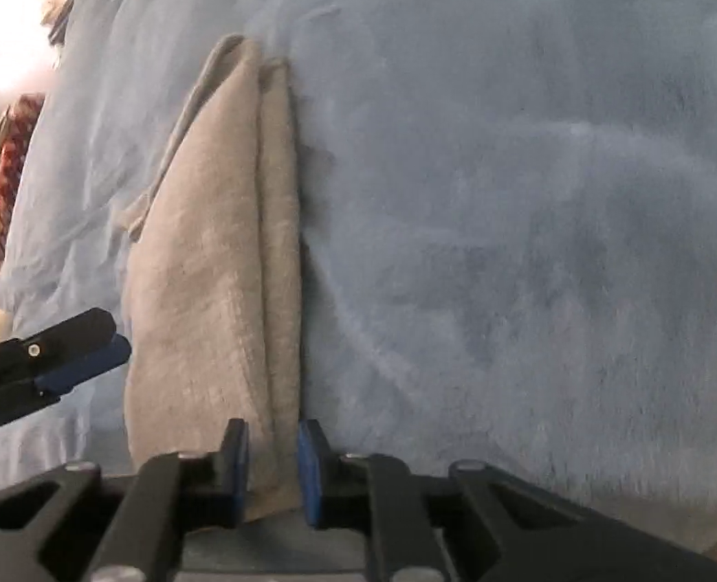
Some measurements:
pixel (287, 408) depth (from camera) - 16 centimetres.
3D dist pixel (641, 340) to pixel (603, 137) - 5 centimetres.
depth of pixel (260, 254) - 20 centimetres.
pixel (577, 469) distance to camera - 11 centimetres.
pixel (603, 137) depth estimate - 12 centimetres.
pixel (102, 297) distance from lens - 36 centimetres.
